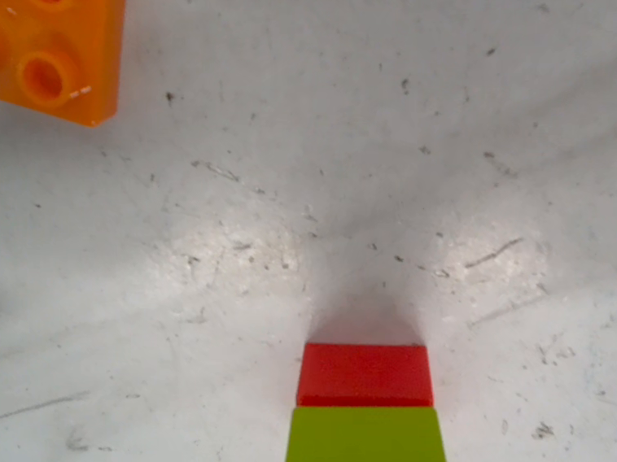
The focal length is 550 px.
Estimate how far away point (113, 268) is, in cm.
13.0
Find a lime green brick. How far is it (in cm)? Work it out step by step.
Pixel: (345, 442)
Edge pixels: (289, 442), (441, 442)
Size in pixels = 441 - 289 = 152 px
Physical size ≈ 3.0 cm
Depth = focal length * physical size / size in pixels = 550 * 3.0 / 152 = 10.9 cm
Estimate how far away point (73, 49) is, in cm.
9.9
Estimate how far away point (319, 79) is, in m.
0.111
